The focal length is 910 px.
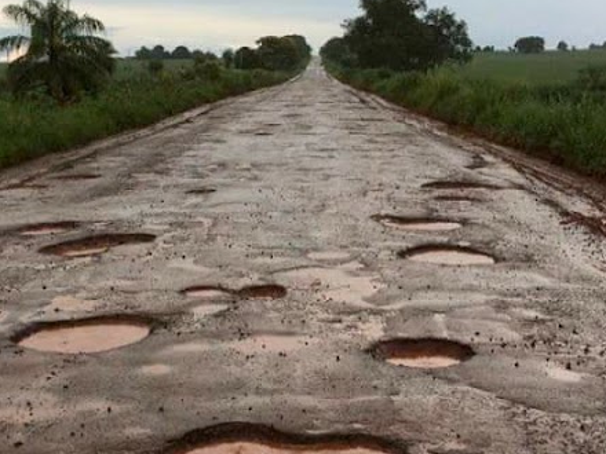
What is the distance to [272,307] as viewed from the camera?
541 cm

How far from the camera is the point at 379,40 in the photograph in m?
55.4

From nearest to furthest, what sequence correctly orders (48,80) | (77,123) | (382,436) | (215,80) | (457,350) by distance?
(382,436)
(457,350)
(77,123)
(48,80)
(215,80)

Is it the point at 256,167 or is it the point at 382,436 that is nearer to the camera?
the point at 382,436

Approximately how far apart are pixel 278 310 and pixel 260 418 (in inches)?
65.6

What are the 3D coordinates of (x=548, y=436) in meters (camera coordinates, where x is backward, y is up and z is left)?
(-3.59, -0.82, -0.96)

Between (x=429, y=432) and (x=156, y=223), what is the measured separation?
5064 millimetres

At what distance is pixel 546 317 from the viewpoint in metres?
5.32

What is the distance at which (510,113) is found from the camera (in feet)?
58.0

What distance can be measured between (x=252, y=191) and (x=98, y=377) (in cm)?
611

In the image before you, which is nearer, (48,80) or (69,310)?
(69,310)

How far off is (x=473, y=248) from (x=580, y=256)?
798 millimetres

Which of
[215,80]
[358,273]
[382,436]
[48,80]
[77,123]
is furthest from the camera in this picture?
[215,80]

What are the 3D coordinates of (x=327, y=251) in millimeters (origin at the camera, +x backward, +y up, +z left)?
(-7014, -185, -184)

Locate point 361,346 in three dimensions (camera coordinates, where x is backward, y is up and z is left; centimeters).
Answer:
(-469, -61, -30)

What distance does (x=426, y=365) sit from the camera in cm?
444

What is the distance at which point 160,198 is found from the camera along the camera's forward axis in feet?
32.0

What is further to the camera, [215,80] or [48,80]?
[215,80]

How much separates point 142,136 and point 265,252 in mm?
12247

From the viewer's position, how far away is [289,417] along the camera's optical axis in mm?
3734

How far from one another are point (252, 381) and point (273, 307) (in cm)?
128

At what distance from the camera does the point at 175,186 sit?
10.7 m

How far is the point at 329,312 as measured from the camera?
5.32 metres
